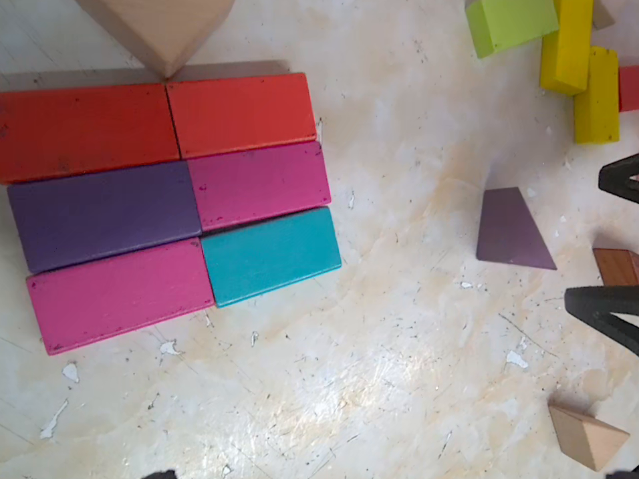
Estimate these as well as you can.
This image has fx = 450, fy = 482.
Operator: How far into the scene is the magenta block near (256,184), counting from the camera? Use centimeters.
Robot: 19.9 cm.
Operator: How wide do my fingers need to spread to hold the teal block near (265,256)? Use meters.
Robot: 0.029 m.
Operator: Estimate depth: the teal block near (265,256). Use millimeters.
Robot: 203 mm.
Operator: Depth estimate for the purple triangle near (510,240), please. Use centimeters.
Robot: 25.9 cm.
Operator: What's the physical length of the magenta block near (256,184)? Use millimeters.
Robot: 59 mm.
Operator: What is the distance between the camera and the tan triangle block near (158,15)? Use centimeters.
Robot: 16.5 cm.
